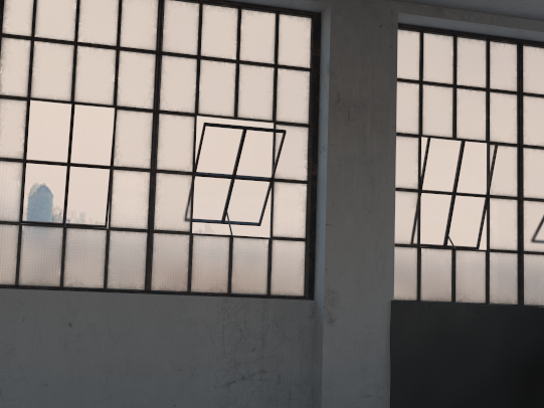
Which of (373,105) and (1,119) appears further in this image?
(373,105)

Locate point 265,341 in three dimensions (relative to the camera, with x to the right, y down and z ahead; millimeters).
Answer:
(-45, 1022, 6624)

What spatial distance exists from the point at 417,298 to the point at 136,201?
7.71 feet

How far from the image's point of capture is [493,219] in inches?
289

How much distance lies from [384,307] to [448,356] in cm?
64

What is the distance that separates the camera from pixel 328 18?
22.7 feet

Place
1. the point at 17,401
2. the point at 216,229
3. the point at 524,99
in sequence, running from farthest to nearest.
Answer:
the point at 216,229, the point at 524,99, the point at 17,401

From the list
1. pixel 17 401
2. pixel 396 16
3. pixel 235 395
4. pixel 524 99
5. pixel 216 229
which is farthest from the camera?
pixel 216 229

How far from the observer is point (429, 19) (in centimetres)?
718

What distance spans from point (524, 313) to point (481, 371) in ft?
1.96

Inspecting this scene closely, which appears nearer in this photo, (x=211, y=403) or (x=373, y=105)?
(x=211, y=403)

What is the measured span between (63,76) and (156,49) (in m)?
0.72

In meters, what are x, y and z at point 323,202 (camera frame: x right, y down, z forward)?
(0.39, -0.01, 6.76)

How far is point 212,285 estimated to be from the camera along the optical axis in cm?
664

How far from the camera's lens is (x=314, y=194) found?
22.7 ft

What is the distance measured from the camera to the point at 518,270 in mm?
7358

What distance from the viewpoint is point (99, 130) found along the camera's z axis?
254 inches

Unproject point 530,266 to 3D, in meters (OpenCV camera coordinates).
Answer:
(2.15, 0.52, 7.40)

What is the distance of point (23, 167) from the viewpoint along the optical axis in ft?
20.9

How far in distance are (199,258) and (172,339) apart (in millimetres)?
631

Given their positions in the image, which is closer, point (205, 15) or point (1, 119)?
point (1, 119)

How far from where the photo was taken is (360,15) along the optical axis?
22.8ft

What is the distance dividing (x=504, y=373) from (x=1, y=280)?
12.6 ft
